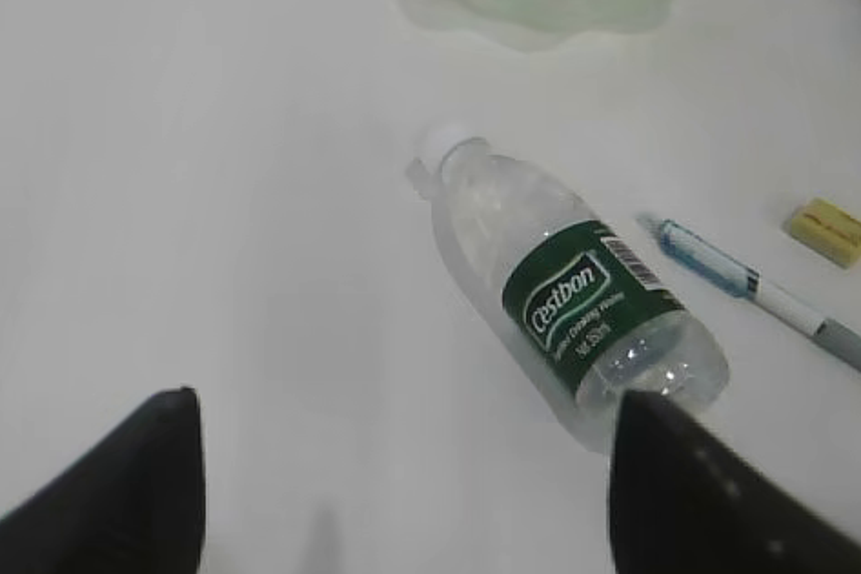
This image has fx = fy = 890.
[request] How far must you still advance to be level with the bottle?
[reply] 21.4 cm.
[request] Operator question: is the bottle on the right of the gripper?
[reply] Yep.
